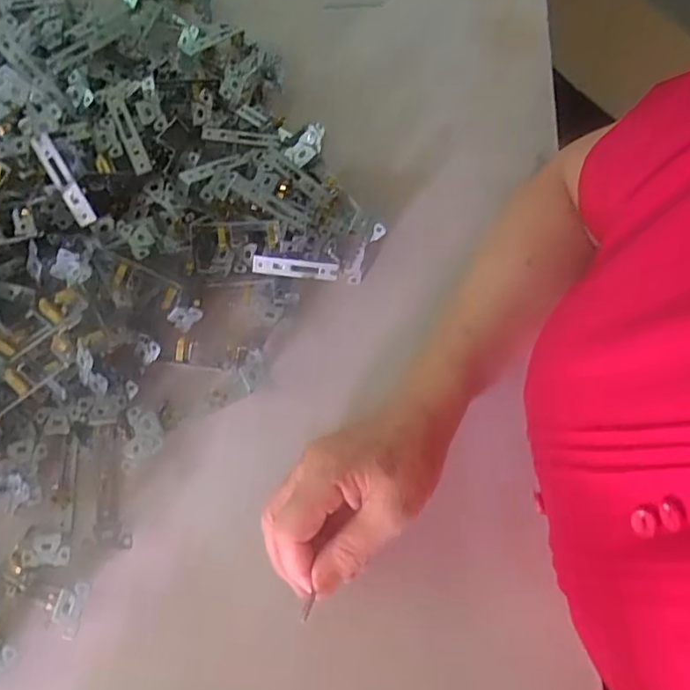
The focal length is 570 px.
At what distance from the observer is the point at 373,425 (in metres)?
0.39

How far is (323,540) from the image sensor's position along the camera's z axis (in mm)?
369

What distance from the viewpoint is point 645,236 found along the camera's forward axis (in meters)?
0.29

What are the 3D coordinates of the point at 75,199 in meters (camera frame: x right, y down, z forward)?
(-0.195, -0.105, 0.394)

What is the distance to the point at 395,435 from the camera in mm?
371

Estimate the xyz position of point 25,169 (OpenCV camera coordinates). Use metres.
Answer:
(-0.250, -0.137, 0.422)

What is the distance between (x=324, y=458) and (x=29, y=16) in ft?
1.72

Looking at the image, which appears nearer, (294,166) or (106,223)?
(106,223)

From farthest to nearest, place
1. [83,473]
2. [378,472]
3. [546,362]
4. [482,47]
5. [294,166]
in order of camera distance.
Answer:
[482,47] > [294,166] > [83,473] > [378,472] > [546,362]

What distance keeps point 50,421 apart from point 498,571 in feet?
1.12

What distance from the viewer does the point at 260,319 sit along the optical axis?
0.44 metres

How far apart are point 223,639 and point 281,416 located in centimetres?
16.4

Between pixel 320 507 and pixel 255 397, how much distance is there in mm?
116

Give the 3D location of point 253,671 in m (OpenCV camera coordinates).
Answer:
(-0.067, 0.231, 0.420)

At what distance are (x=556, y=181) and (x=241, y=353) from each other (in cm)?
27.1

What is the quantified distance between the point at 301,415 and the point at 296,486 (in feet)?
0.28

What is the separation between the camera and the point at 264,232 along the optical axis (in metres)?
0.45

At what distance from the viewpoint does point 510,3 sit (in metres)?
0.59

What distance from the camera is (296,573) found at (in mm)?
356

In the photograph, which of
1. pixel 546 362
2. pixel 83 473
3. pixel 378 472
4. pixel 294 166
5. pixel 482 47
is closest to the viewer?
pixel 546 362

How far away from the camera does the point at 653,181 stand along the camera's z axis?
0.30m

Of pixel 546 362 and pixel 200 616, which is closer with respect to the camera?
pixel 546 362

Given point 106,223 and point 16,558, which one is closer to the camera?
point 16,558
